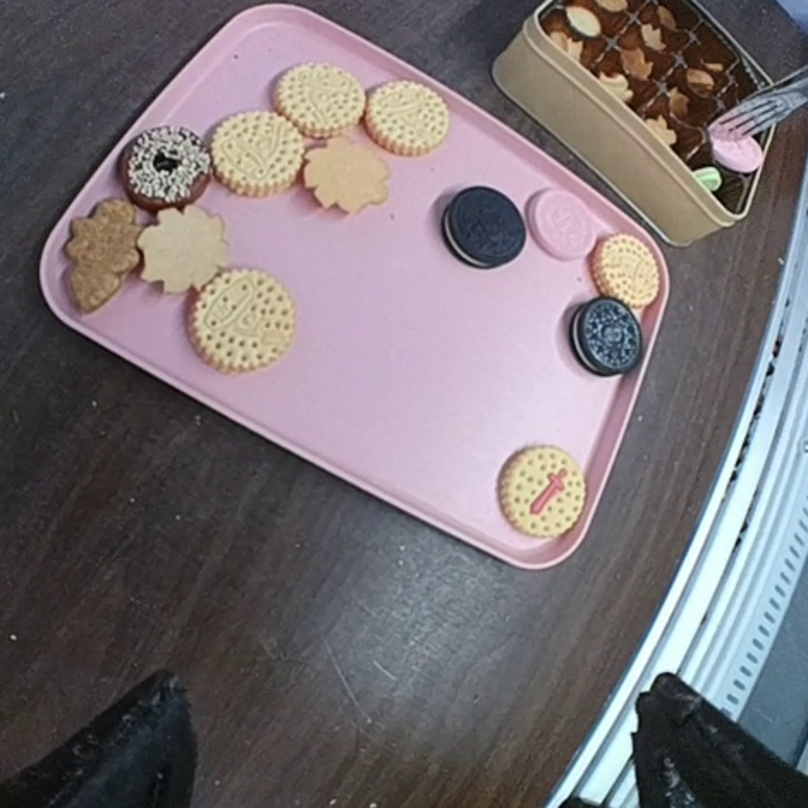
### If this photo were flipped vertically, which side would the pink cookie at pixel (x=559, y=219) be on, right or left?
right

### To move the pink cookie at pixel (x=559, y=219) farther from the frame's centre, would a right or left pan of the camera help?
left

